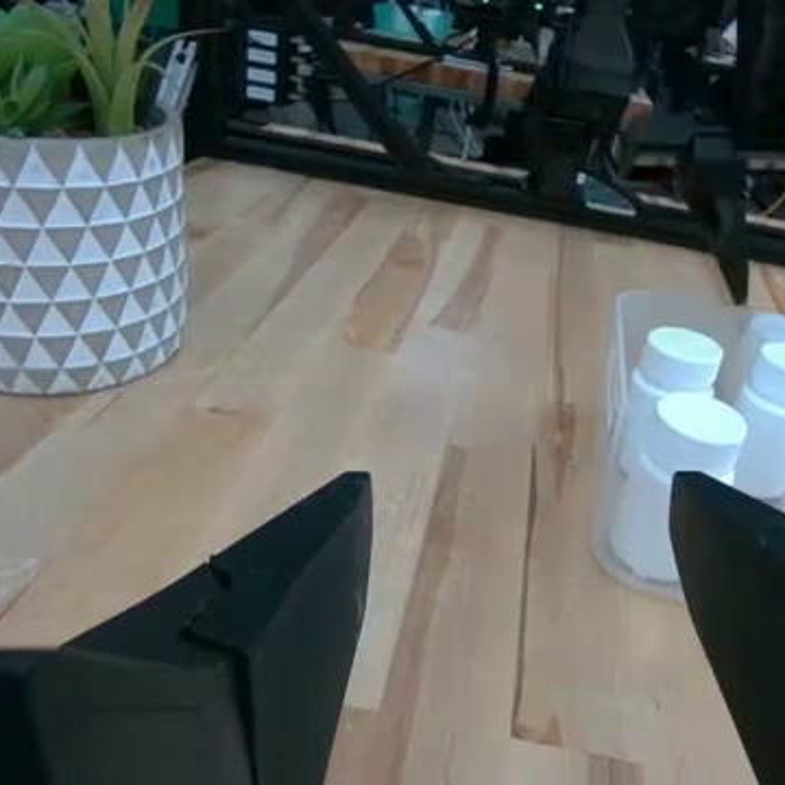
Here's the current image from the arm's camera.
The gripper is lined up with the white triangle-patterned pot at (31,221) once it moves 7.8 inches left and 0.7 inches up.
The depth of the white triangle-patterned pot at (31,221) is 11.8 inches.
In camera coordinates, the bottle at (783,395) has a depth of 12.5 inches.
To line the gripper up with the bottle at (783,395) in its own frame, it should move 5.1 inches right and 2.3 inches down.
